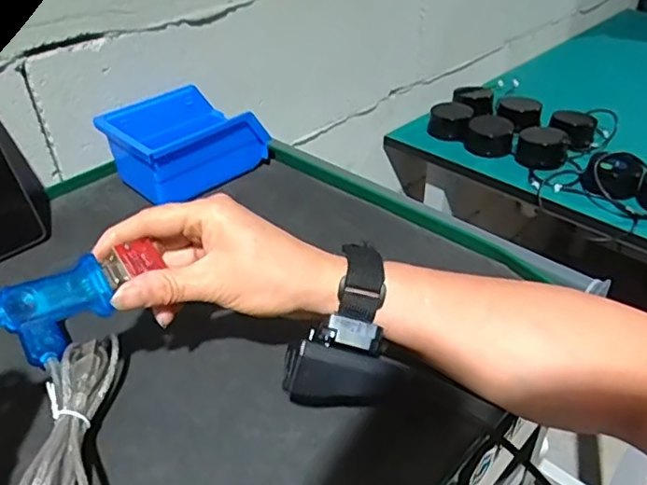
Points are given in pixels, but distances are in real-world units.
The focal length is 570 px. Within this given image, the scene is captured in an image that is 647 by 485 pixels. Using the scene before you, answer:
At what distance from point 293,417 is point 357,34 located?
2.126ft

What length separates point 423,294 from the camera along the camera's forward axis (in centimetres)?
34.1

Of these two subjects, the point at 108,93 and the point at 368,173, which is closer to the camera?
the point at 108,93

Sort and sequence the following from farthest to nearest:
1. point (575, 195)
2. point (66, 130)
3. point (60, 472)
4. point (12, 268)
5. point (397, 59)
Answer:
1. point (397, 59)
2. point (575, 195)
3. point (66, 130)
4. point (12, 268)
5. point (60, 472)

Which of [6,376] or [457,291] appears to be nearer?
[457,291]

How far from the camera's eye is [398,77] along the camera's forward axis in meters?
0.954

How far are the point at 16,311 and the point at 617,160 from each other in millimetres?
749

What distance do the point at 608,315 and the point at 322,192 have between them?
0.982ft

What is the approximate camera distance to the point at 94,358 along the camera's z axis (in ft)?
1.202

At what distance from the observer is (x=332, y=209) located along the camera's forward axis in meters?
0.548

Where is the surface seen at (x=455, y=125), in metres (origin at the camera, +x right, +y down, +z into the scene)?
(0.217, -0.193, 0.940)

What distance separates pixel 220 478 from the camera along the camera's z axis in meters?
0.329

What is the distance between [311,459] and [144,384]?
12.9 cm

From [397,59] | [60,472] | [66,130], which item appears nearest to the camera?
[60,472]

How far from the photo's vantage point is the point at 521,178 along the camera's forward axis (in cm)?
82.4

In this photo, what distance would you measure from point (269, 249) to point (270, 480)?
0.434 feet

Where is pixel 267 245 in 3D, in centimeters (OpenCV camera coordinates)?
(-3.3, 0.2, 33.8)

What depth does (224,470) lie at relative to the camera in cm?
33.3

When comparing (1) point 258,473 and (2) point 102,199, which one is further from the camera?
(2) point 102,199

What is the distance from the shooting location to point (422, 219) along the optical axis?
20.29 inches

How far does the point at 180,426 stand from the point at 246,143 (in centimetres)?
31.9

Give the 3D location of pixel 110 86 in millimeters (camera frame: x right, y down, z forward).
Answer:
(-223, -164, 599)

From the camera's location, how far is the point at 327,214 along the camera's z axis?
1.774 ft
